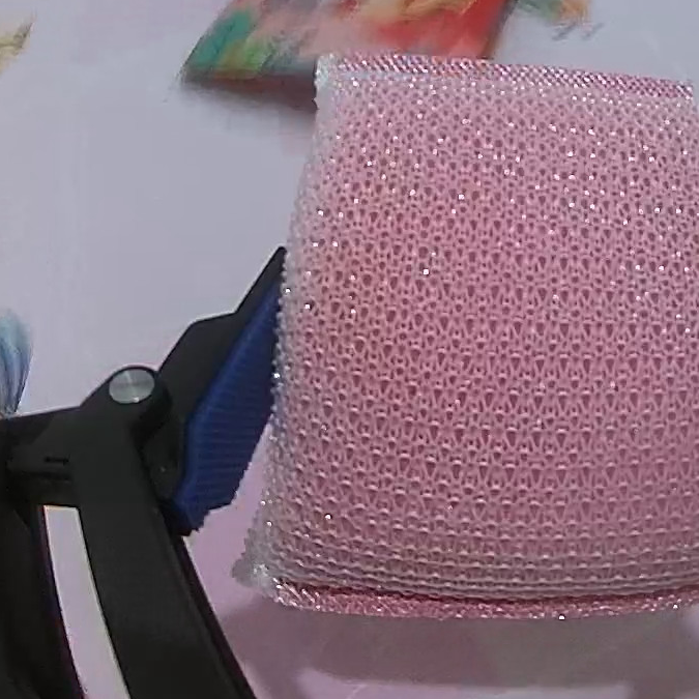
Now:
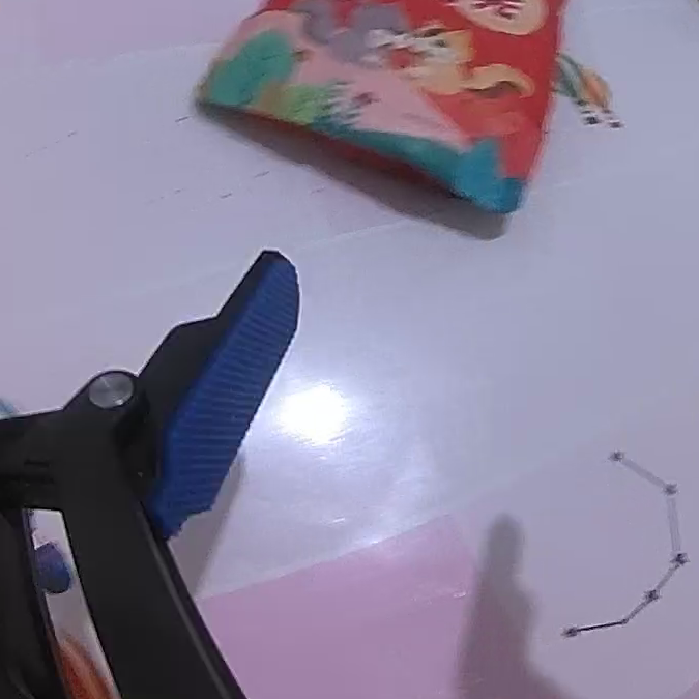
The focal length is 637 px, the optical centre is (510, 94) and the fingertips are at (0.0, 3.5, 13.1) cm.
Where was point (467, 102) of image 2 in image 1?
[405, 26]
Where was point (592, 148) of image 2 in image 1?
[557, 54]
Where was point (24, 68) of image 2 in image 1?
[56, 82]
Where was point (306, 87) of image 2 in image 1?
[256, 43]
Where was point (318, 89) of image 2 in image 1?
[266, 42]
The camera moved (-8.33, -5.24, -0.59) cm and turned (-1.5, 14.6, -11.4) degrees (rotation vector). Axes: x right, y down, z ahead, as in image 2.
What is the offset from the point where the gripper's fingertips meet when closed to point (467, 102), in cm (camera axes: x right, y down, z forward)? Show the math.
In image 1: (405, 26)
Lens distortion: small
Corrected for the turn = (405, 26) rotated by (1.5, -14.6, 11.4) degrees = (247, -35)
Disparity in x = 247 - 467 = -220 px
Pixels from centre = 247 - 510 = -263 px
Depth = (focal length * move right - pixels from centre * move ahead) / disparity = (637 * (-8.33) - (-263) * (-0.59)) / (-220) = (-5306.21 - 155.17) / (-220) = -5461.38 / (-220) = 24.8 cm
Right of the camera = (x - centre x) * depth / focal length = (467 - 510) * 24.8 / 637 = -1.7 cm
Down from the camera = (y - centre y) * depth / focal length = (102 - 94) * 24.8 / 637 = 0.3 cm
From the fingertips = (right, down, depth) - fingertips = (-1.7, 0.3, 24.8) - (0.0, 3.5, 13.1) = (-1.7, -3.2, 11.7) cm
Would the fingertips close on that exact spot? no
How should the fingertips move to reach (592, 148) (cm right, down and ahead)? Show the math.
In image 1: (557, 54)
Lens distortion: small
Corrected for the turn = (557, 54) rotated by (1.5, -14.6, 11.4) degrees = (403, 31)
Disparity in x = 403 - 592 = -189 px
Pixels from centre = 403 - 510 = -107 px
Depth = (focal length * move right - pixels from centre * move ahead) / disparity = (637 * (-8.33) - (-107) * (-0.59)) / (-189) = (-5306.21 - 63.13) / (-189) = -5369.34 / (-189) = 28.4 cm
Right of the camera = (x - centre x) * depth / focal length = (592 - 510) * 28.4 / 637 = 3.7 cm
Down from the camera = (y - centre y) * depth / focal length = (148 - 94) * 28.4 / 637 = 2.4 cm
From the fingertips = (right, down, depth) - fingertips = (3.7, 2.4, 28.4) - (0.0, 3.5, 13.1) = (3.7, -1.1, 15.3) cm
Would the fingertips close on that exact spot? no
